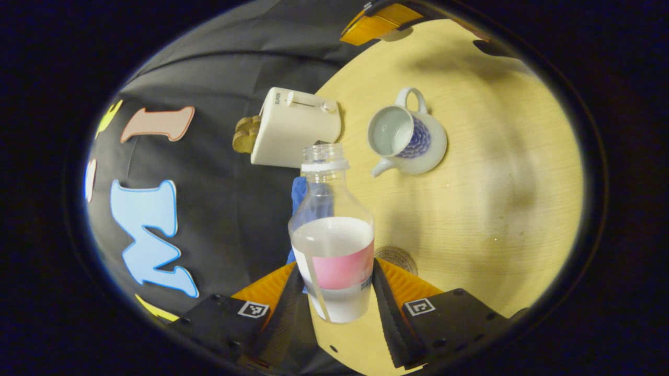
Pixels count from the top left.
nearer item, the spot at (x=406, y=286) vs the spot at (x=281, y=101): the spot at (x=406, y=286)
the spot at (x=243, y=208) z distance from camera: 394mm
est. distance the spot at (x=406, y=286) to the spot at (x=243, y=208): 423mm
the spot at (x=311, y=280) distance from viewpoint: 98mm
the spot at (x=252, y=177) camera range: 412mm
